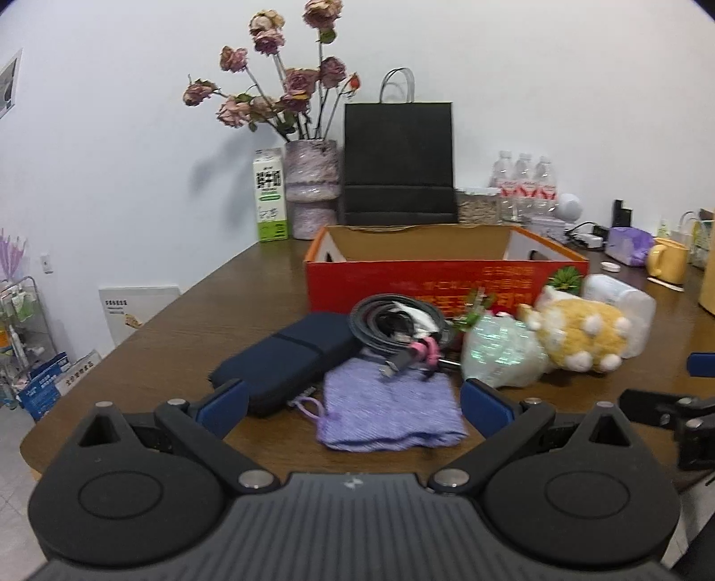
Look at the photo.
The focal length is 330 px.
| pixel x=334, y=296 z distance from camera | 13.5 inches |
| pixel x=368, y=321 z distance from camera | 11.7 inches |
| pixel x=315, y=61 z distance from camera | 28.7 inches |
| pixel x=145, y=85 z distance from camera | 30.1 inches |
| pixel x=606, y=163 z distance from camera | 28.8 inches |
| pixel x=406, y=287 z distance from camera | 13.3 inches |
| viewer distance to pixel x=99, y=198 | 36.2 inches |
